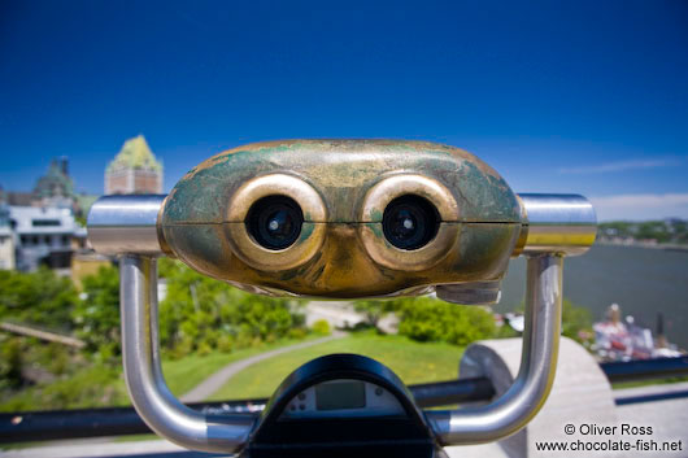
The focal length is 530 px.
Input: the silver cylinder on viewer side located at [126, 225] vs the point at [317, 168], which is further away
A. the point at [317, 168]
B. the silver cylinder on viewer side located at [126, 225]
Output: B
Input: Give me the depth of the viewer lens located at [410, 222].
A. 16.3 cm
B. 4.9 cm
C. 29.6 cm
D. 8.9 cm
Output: C
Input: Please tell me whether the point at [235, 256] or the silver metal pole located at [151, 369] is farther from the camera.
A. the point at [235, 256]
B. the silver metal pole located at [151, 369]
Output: B
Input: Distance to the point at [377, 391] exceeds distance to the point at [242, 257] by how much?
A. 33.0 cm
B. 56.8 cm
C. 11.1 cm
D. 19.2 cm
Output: C
